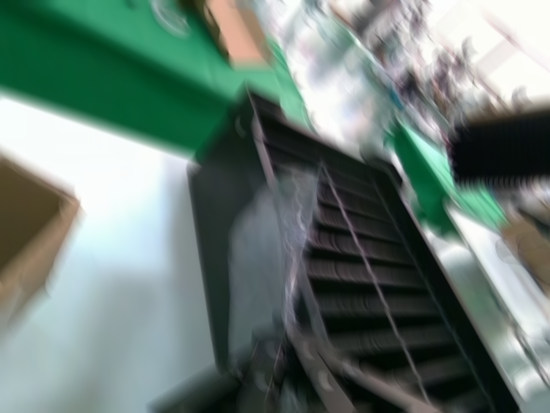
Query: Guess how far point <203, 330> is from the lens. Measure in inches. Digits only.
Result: 14.6
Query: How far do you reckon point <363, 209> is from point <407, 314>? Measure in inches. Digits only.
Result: 6.1
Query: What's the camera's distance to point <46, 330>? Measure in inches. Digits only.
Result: 11.1
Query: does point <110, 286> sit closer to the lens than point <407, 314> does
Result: Yep
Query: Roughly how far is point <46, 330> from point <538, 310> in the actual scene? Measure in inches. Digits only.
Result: 71.3
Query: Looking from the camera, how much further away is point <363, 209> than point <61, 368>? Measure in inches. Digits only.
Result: 8.8
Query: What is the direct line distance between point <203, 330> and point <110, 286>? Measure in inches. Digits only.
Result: 4.3
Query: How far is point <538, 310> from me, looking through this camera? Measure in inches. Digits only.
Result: 56.9
